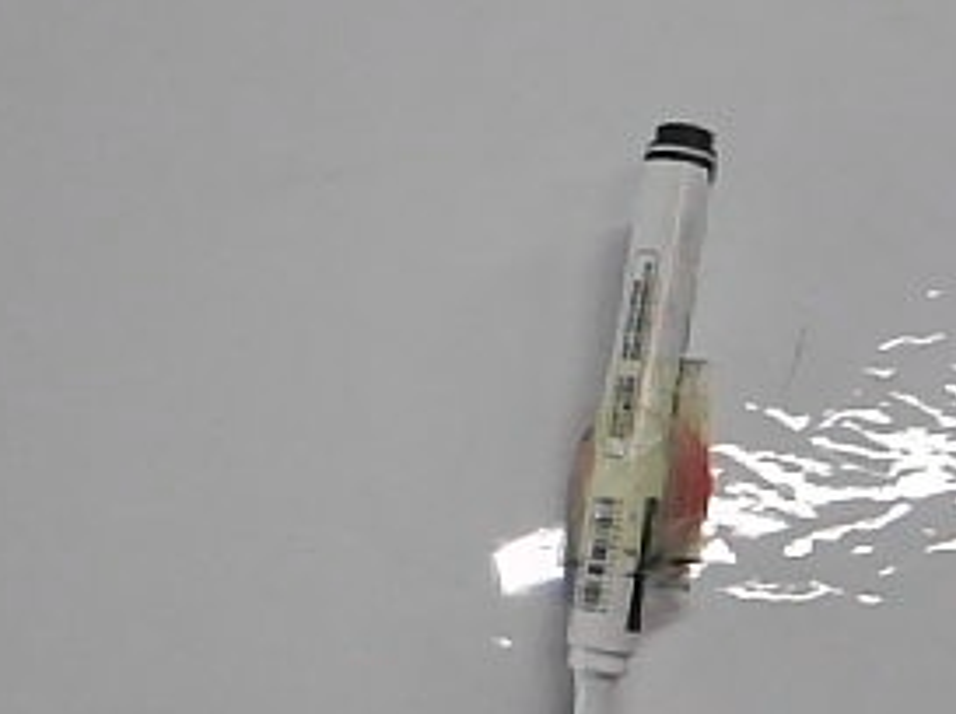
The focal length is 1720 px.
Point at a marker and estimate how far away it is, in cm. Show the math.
Pixel: (618, 516)
Endpoints: (591, 441), (683, 460)
Size in the image = √((683 − 591)² + (460 − 441)²) = 94 px
Real size ≈ 2.0 cm
Depth = focal length × real size / size in the image = 1720 × 2.0 / 94 = 36.6 cm
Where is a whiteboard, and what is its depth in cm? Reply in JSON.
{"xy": [50, 120], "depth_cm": 37.8}
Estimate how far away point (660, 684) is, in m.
0.374
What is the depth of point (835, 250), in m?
0.390
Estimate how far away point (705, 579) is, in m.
0.378
